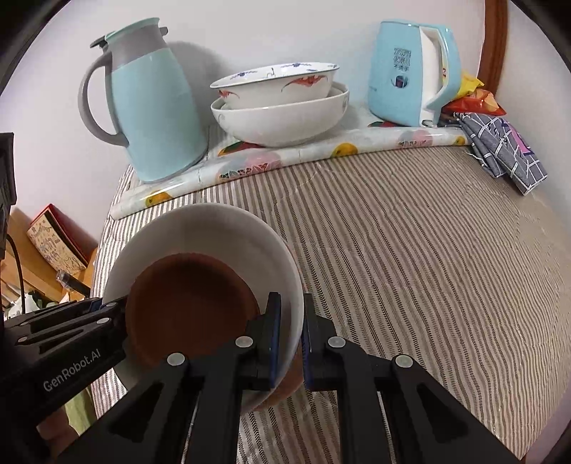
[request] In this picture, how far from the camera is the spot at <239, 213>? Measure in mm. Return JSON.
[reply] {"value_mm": 122}
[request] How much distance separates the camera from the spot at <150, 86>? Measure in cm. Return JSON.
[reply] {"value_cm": 17.1}
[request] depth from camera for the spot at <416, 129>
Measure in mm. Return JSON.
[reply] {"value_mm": 267}
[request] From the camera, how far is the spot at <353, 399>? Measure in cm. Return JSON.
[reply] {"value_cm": 5.0}
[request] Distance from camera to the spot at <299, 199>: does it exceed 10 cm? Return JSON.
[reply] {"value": true}
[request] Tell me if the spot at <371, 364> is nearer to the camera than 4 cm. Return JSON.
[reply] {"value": false}
